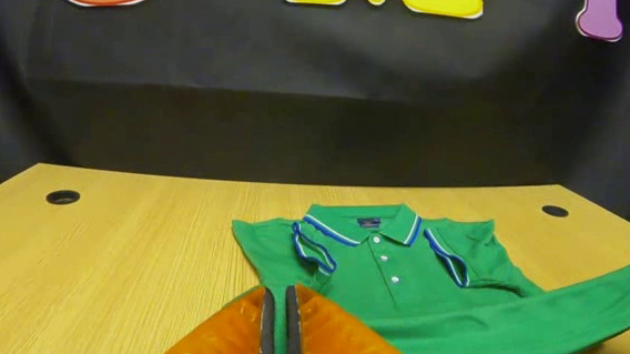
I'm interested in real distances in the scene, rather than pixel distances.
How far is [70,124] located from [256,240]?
16.69 inches

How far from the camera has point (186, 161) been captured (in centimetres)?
56.0

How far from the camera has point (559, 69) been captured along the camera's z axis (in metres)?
0.56

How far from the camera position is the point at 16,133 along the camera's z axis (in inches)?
20.08

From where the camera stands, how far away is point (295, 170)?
1.920 feet

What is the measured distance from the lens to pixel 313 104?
0.55 m

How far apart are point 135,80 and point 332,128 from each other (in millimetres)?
333

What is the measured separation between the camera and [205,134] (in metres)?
0.55

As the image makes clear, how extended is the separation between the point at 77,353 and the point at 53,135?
0.50 meters

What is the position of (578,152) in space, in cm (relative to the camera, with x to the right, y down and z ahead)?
(59.0, -4.0, 63.5)

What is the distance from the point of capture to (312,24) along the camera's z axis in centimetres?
50.1

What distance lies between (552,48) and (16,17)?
103.4 centimetres

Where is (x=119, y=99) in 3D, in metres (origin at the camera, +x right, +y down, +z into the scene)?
(-0.322, -0.140, 0.508)

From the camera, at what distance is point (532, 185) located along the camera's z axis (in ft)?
2.13
